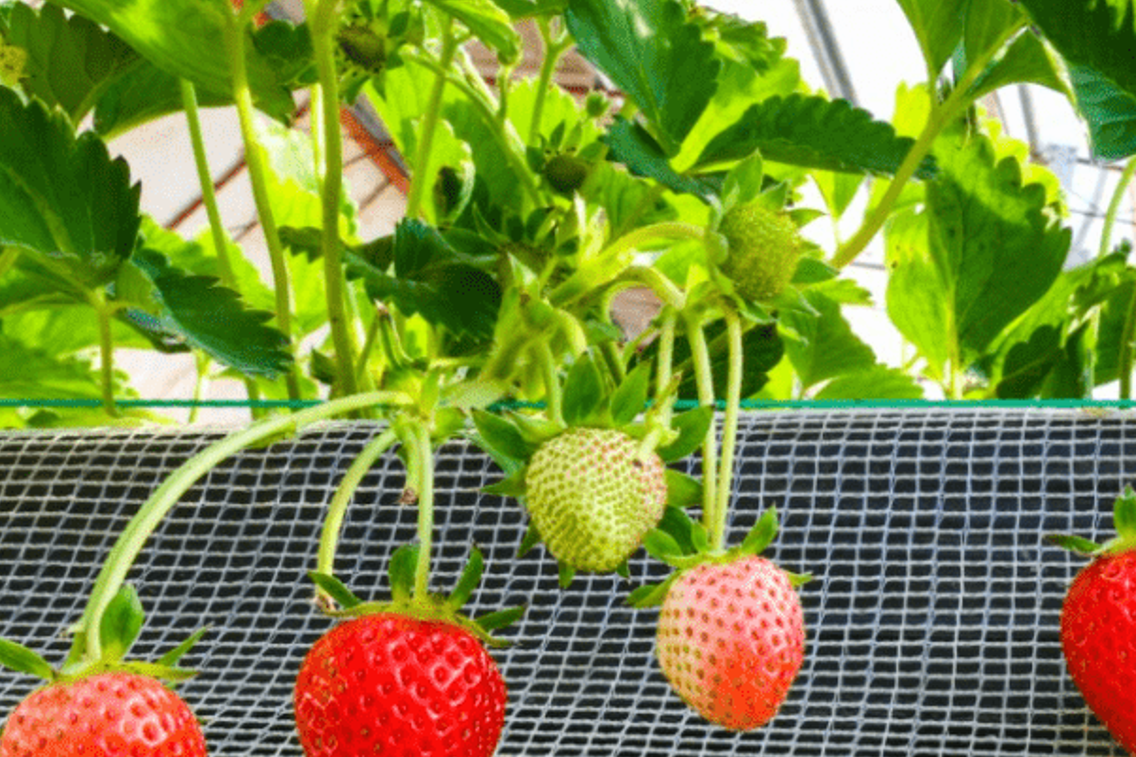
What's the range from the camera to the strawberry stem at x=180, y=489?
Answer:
In camera coordinates, the strawberry stem at x=180, y=489 has a depth of 50 cm.
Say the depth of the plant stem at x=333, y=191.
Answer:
The z-distance from the camera to the plant stem at x=333, y=191 is 61 cm.
